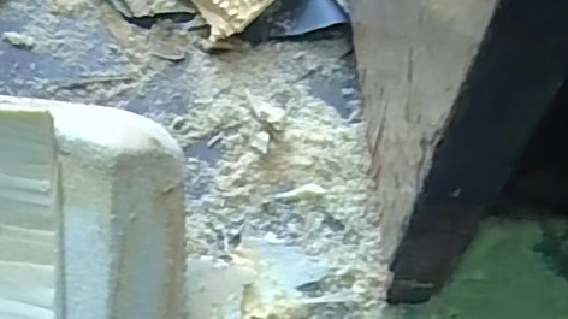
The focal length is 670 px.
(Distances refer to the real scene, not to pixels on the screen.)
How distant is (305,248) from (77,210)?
0.821ft

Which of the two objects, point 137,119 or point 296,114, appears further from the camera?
point 296,114

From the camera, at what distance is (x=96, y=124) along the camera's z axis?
0.45 m

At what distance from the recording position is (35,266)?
1.309 feet

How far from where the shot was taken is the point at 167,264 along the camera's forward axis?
471 mm

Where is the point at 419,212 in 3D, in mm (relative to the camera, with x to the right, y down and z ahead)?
(93, 36, 475)

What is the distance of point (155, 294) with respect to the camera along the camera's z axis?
1.479 ft

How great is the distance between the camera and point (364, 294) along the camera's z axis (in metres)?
0.59

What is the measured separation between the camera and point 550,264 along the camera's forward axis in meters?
0.62

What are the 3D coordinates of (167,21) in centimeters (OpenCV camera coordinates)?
(-12.9, -15.3, 72.9)

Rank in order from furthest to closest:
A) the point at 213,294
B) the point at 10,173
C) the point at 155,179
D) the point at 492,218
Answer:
the point at 492,218, the point at 213,294, the point at 155,179, the point at 10,173

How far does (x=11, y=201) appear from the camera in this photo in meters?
0.41

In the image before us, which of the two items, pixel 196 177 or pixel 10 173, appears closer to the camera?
pixel 10 173

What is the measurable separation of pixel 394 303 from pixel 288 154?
0.556 ft

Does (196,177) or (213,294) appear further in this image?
(196,177)

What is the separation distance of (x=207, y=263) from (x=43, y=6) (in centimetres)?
36.6

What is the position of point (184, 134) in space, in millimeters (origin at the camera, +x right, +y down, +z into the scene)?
(-100, -25, 667)

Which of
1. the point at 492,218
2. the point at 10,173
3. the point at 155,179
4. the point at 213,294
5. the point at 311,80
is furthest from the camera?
the point at 311,80

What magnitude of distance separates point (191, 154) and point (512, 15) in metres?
0.39

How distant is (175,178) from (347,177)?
21.1 cm

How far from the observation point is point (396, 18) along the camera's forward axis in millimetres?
688

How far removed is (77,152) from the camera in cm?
42.3

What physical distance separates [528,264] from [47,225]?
0.42 meters
